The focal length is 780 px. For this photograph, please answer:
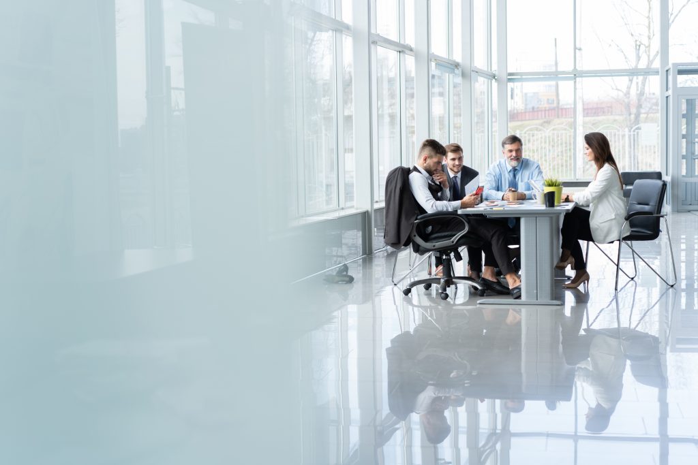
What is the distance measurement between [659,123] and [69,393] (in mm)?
15613

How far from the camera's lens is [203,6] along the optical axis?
6.26 feet

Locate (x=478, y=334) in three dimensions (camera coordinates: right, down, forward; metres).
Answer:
(0.78, 0.62, 4.68)

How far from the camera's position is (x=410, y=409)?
328 centimetres

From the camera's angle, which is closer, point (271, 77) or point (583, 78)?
point (271, 77)

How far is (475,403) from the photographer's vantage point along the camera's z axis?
11.0 feet

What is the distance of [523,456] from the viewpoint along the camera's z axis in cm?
274

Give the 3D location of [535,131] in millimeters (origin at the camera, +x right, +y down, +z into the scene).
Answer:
(3934, -2129, 16391)

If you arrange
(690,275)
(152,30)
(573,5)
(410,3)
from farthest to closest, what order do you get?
(573,5)
(410,3)
(690,275)
(152,30)

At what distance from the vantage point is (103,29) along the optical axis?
1.90 m

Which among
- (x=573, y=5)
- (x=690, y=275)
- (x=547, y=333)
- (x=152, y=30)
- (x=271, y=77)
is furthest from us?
(x=573, y=5)

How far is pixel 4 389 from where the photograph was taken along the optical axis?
1578 millimetres

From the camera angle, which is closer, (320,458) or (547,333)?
(320,458)

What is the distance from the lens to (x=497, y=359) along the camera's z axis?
13.3 feet

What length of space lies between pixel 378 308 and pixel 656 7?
12496 mm

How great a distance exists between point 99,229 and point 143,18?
0.86m

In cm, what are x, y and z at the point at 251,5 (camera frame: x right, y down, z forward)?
(-23, -52, 179)

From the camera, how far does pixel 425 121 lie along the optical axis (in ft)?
34.4

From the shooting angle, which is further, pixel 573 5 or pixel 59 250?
pixel 573 5

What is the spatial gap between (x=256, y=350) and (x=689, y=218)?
11.9m

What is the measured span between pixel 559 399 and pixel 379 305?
247cm

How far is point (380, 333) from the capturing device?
4.77m

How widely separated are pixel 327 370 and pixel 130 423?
7.13 feet
